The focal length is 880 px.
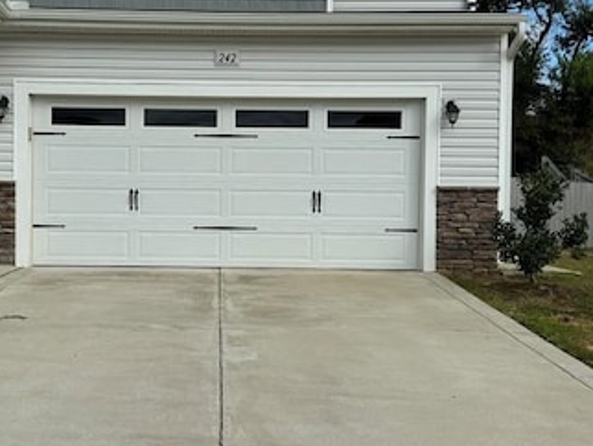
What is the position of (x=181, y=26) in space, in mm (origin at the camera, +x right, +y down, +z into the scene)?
(-1531, -2609, 11588)

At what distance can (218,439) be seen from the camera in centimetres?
504

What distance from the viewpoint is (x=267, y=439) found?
16.7 ft

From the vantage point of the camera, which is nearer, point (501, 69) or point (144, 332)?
point (144, 332)

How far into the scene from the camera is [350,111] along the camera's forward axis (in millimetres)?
12206

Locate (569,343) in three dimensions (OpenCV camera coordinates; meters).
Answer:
(2.41, 1.06, 8.11)

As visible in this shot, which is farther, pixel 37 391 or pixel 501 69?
pixel 501 69

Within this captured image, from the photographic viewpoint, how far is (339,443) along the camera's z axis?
5.10 metres

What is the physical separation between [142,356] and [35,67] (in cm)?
610

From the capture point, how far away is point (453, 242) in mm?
12249

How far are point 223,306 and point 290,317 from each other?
33.1 inches

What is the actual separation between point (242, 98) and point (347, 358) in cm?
564

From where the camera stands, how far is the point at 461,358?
7.36 meters

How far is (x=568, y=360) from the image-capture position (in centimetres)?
747

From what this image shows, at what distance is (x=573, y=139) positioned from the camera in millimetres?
25347

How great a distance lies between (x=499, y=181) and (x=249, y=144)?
344 centimetres

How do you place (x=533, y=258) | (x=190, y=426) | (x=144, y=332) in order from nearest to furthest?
(x=190, y=426) < (x=144, y=332) < (x=533, y=258)

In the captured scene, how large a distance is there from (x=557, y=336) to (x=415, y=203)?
4.18 m

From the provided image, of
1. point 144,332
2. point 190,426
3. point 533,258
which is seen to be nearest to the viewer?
point 190,426

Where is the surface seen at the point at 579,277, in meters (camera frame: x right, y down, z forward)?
(3.93, 0.75, 12.79)

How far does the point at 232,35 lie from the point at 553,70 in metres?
17.0

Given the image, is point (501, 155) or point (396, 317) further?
point (501, 155)

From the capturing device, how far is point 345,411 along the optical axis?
5.72 meters
